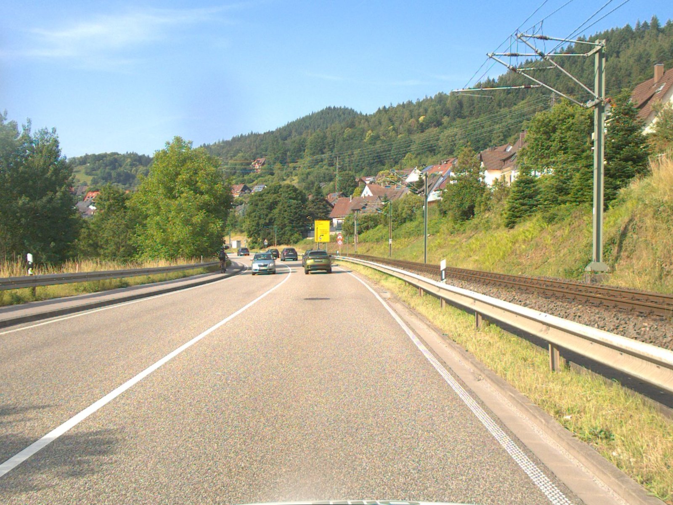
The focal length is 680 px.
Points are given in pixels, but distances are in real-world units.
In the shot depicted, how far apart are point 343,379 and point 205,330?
534cm

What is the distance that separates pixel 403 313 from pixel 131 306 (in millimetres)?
7508

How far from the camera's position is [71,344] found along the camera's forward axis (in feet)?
35.2

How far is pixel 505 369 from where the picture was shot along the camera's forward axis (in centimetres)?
805

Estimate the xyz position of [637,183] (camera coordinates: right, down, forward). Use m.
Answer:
(14.04, -3.07, 31.77)

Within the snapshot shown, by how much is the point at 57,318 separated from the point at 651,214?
1762cm

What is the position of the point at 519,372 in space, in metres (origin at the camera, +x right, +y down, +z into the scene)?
(2.07, 1.29, 7.71)

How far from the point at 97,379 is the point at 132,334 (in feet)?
14.6

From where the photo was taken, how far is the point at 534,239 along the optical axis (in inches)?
1665

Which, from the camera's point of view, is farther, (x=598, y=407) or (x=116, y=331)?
(x=116, y=331)

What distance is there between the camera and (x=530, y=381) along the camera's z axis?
7289mm

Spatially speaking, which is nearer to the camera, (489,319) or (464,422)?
(464,422)

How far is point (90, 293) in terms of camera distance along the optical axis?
22.3 meters

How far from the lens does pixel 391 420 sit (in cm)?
610

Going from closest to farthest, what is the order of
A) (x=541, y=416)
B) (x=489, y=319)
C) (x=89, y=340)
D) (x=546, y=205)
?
(x=541, y=416)
(x=89, y=340)
(x=489, y=319)
(x=546, y=205)

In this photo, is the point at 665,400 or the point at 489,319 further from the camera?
the point at 489,319

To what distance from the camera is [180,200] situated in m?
49.3

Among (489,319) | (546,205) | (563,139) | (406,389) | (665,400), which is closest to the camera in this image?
(665,400)

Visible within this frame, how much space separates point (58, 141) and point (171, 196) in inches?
430

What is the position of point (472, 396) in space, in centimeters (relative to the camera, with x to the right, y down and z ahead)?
(142, 143, 711)

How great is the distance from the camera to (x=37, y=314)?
15.2m

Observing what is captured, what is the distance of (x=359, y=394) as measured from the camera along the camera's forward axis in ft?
23.6

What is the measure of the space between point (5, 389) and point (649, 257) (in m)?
18.3
